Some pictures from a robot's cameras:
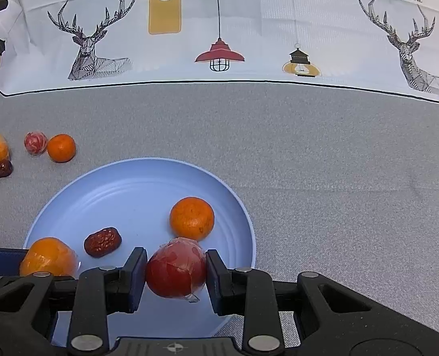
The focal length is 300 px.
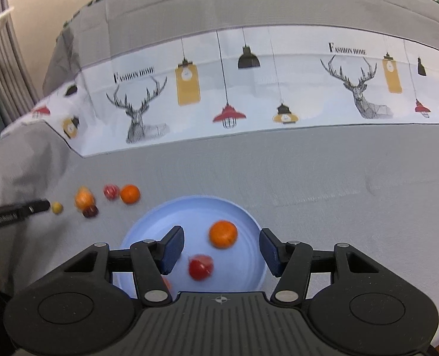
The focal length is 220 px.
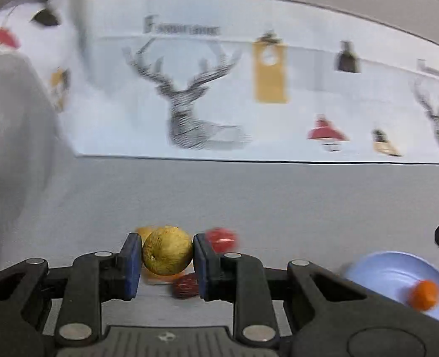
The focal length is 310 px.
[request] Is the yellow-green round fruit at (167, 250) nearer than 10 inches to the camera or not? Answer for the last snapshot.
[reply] yep
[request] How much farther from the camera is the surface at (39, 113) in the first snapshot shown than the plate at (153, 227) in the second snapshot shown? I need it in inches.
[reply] 3.6 inches
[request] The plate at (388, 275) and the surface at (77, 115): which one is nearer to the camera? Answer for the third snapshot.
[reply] the plate at (388, 275)
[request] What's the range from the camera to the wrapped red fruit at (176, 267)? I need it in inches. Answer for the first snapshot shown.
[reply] around 5.0 inches
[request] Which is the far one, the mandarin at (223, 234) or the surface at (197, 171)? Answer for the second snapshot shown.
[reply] the surface at (197, 171)
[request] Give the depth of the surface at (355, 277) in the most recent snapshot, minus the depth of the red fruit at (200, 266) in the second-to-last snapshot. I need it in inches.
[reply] 1.7 inches
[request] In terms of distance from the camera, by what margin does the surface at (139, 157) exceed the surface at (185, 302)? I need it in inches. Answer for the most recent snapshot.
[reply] around 6.1 inches
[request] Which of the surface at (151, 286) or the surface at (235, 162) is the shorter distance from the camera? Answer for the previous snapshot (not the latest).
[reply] the surface at (151, 286)
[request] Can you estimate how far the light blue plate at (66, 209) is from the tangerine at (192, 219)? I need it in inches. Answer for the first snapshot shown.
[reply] around 5.1 inches
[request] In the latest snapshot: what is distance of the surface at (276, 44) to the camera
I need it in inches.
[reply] around 20.5 inches
